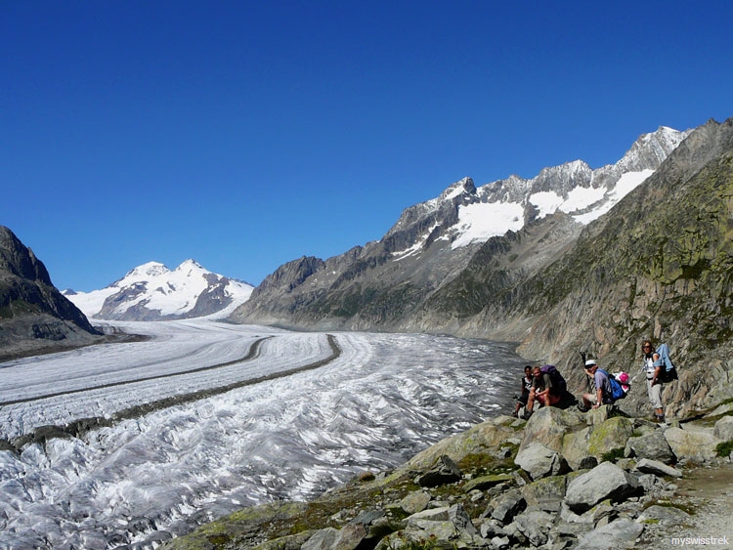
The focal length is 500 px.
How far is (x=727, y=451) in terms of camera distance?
12508 millimetres

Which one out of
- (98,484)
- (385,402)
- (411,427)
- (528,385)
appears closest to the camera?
(528,385)

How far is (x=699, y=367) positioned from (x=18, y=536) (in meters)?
41.4

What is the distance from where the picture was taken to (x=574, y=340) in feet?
205

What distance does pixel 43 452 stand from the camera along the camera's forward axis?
32.4 m

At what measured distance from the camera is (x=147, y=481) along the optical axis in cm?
2792

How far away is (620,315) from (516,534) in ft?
169

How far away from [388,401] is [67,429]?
88.4ft

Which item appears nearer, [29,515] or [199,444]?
[29,515]

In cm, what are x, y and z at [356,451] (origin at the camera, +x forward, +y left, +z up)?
(3478, 71, -1231)

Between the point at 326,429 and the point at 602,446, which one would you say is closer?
the point at 602,446

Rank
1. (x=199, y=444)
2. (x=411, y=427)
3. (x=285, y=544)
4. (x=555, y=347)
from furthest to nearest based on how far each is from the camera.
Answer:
(x=555, y=347) → (x=411, y=427) → (x=199, y=444) → (x=285, y=544)

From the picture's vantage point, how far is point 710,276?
44781 millimetres

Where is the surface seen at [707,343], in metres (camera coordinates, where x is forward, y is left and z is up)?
(38.03, -25.91, -5.21)

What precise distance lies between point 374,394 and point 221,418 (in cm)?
1720

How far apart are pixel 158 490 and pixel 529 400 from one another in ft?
65.1

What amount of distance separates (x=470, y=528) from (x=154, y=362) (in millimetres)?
75794

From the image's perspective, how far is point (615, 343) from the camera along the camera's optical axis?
52.8 m

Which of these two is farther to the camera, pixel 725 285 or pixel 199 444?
pixel 725 285

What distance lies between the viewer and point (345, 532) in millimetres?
12258

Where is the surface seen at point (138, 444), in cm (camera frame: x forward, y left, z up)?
(3362, 1535, -1137)

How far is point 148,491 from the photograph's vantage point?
2664cm

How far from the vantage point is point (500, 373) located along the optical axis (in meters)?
70.4
